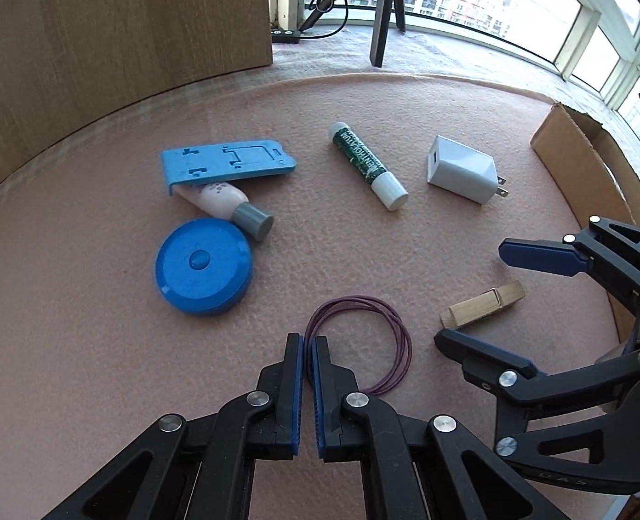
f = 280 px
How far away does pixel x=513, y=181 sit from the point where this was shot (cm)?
20.1
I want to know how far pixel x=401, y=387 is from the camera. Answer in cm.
12.6
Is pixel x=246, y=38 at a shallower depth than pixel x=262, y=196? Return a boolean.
False
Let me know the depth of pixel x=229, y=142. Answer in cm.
17.2
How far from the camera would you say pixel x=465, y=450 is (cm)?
5.3
